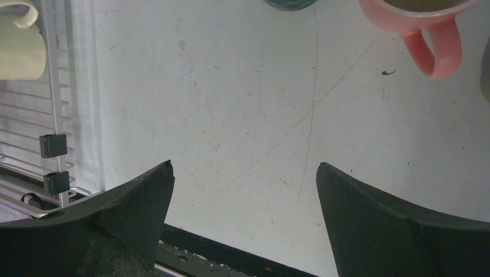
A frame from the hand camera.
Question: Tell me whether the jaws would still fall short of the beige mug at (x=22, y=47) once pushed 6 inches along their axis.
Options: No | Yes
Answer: Yes

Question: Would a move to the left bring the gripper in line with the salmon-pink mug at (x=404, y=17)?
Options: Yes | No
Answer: No

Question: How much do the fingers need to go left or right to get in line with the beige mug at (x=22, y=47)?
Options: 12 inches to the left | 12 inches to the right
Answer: 12 inches to the left

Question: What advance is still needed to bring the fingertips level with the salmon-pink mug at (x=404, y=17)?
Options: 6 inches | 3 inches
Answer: 3 inches

